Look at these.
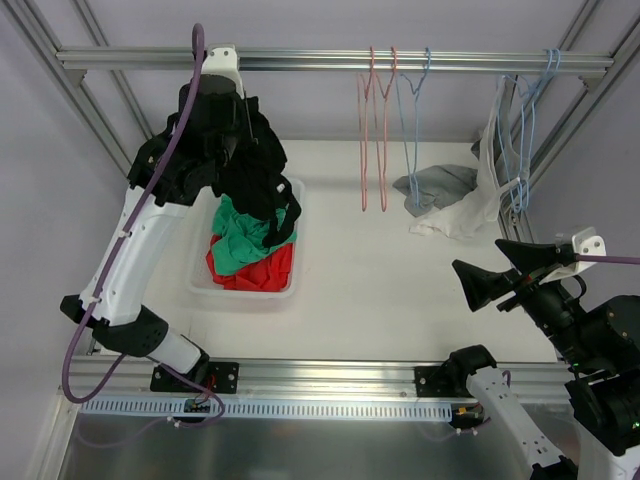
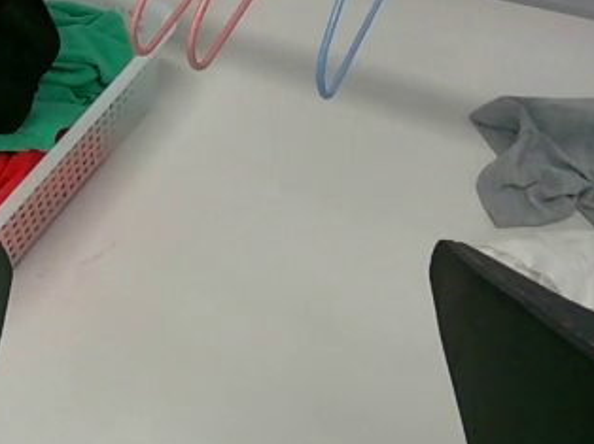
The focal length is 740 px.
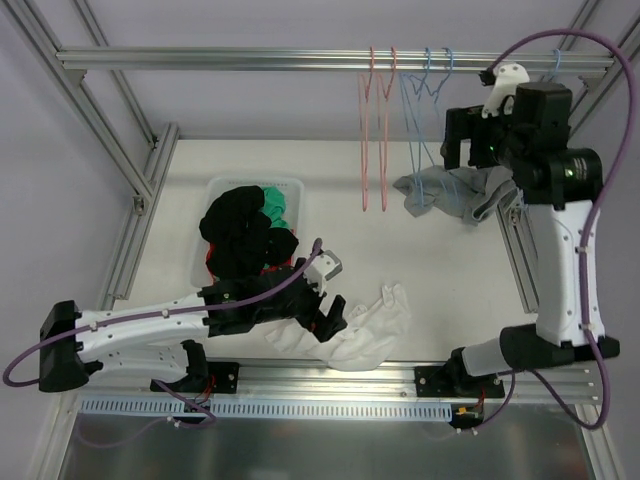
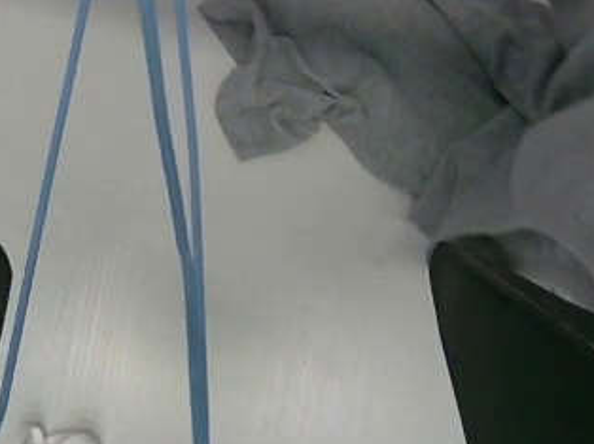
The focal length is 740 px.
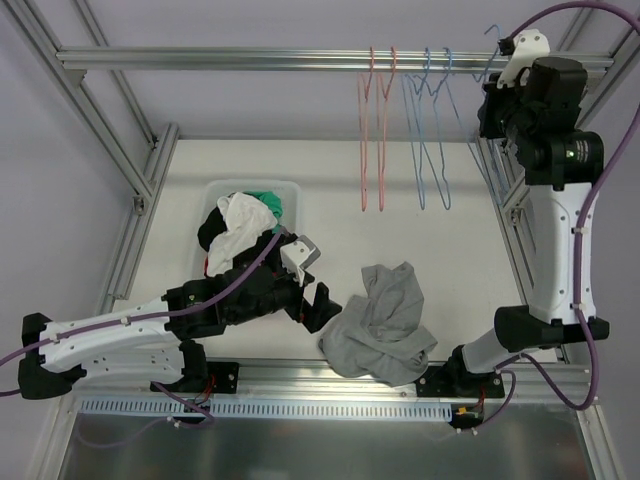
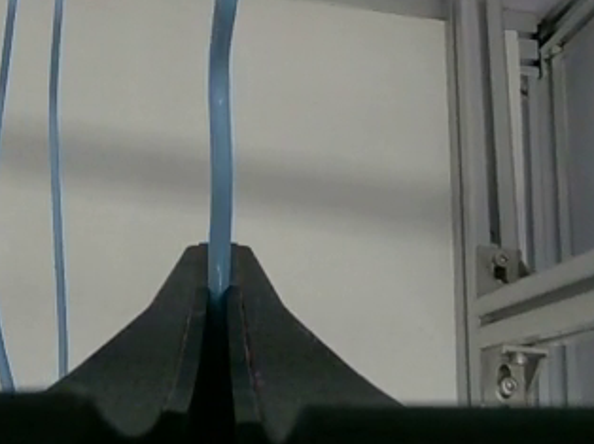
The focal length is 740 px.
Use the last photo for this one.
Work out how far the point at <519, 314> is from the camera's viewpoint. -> Approximately 20.4 inches.
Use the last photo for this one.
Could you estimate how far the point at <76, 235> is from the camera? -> Somewhere near 22.9 inches.
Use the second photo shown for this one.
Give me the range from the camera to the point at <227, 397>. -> Somewhere near 22.2 inches.
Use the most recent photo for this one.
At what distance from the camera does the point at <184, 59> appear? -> Around 25.2 inches.
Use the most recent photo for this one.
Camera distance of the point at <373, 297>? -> I'd say 24.1 inches.
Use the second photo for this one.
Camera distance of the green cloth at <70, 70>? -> 25.2 inches or so.
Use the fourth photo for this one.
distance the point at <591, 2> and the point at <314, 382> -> Roughly 12.3 inches in a straight line.
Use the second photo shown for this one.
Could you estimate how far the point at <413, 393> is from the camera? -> Maybe 22.2 inches.
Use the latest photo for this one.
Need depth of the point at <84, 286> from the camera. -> The camera is 22.5 inches from the point at <84, 286>.
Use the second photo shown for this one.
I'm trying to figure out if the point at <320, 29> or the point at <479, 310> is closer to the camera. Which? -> The point at <479, 310> is closest.
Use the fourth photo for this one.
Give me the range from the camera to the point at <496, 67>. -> It's 23.0 inches away.
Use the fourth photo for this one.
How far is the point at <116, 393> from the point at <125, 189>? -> 5.9 inches
